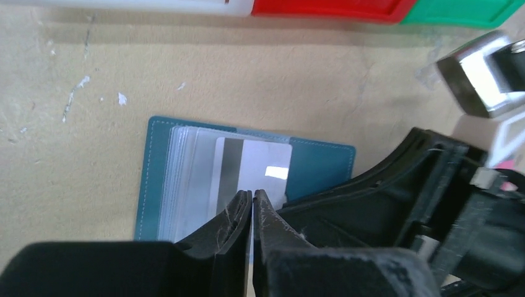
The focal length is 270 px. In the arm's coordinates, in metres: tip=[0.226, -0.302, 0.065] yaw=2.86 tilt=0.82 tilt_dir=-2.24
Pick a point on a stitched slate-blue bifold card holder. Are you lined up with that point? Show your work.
Stitched slate-blue bifold card holder: at (321, 160)
Going straight down, the gripper lands at: (229, 180)
Error right in the image ≈ 0.077 m
Error up in the image ≈ 0.012 m
Image right, in the arm's axes = (cos(yaw), sin(yaw)) = (cos(2.86), sin(2.86)) = (-0.961, 0.278)
Image up, in the arm's axes = (-sin(yaw), cos(yaw)) = (-0.278, -0.961)
Move = error right * image right + error up * image up = 0.077 * (-0.961, 0.278) + 0.012 * (-0.278, -0.961) = (-0.077, 0.010) m
New position = tip + move = (0.226, -0.302) + (-0.077, 0.010) = (0.149, -0.292) m
Length of the move = sqrt((-0.077)^2 + 0.010^2) = 0.078 m
Lined up (within 0.02 m)? 0.078 >= 0.02, so no
